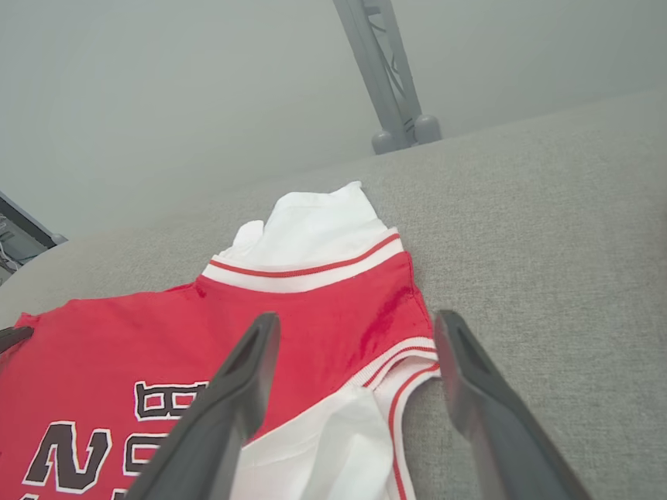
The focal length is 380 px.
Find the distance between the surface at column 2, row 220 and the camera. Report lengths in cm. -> It's roughly 126.0 centimetres from the lens.
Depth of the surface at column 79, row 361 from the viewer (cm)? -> Around 30.5 centimetres.
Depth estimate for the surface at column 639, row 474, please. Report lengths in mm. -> The surface at column 639, row 474 sits about 121 millimetres away.
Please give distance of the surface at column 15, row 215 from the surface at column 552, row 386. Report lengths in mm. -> They're about 1584 millimetres apart.
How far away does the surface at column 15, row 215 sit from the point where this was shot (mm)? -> That's 1270 millimetres.
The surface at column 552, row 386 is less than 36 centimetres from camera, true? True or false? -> true
